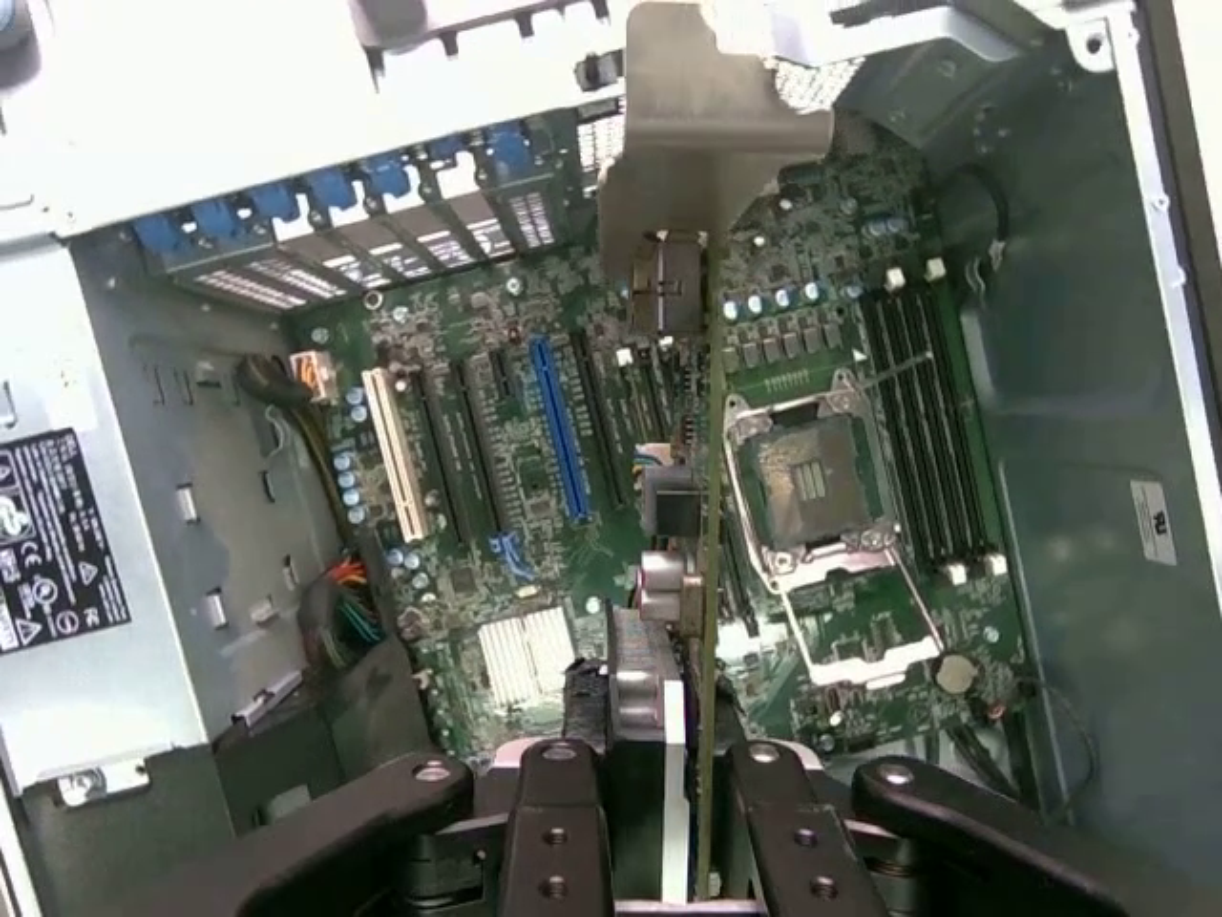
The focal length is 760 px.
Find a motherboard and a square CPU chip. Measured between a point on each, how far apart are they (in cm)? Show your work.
Motherboard: at (499, 405), depth ~ 37.5 cm
Square CPU chip: at (812, 488), depth ~ 37.6 cm
Gap across the image ~ 16.2 cm
Depth gap = 37.6 - 37.5 = 0.1 cm
Straight-line distance = sqrt(gap across the image**2 + depth gap**2) = sqrt(16.2**2 + 0.1**2) = 16.2 cm
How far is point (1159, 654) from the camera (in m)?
0.277
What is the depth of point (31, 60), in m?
0.378
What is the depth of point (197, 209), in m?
0.249
